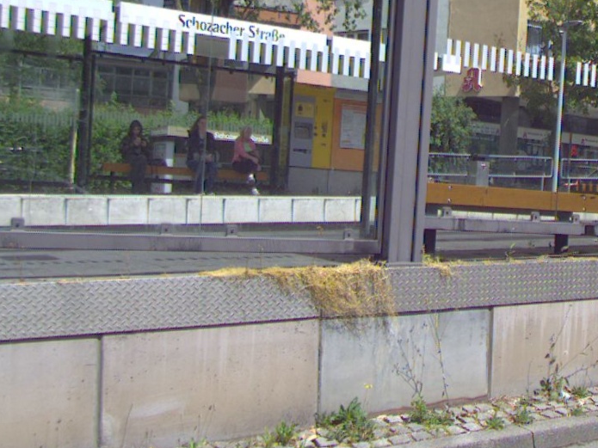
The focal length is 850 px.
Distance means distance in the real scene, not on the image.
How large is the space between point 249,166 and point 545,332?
34.3 ft

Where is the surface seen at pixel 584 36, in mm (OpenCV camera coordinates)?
(10361, -6535, 29492)

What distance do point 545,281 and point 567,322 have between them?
1.20 ft

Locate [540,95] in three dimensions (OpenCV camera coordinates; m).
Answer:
(9.07, -4.61, 30.82)

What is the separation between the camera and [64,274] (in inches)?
167

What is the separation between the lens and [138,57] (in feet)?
181

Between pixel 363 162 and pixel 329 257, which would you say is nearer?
pixel 329 257

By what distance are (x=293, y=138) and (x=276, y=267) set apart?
1200 centimetres

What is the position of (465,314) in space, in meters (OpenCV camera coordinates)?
(1.04, 0.54, 5.22)

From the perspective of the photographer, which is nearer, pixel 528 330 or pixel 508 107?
pixel 528 330

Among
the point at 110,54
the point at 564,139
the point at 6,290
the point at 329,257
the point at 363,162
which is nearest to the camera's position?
the point at 6,290

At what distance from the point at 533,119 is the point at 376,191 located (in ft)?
113

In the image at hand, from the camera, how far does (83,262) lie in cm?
481

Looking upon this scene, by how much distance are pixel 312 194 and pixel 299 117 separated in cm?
270

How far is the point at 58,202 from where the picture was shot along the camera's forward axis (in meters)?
12.9

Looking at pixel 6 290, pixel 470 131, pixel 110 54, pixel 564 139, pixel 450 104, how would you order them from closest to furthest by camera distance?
pixel 6 290 → pixel 450 104 → pixel 470 131 → pixel 564 139 → pixel 110 54

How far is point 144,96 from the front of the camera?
181 ft

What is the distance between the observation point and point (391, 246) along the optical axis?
199 inches

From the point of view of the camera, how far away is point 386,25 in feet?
16.2

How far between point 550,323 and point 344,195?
9364 mm

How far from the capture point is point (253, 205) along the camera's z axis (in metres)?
14.0

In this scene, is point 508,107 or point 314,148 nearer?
point 314,148

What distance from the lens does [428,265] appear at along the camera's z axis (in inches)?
201
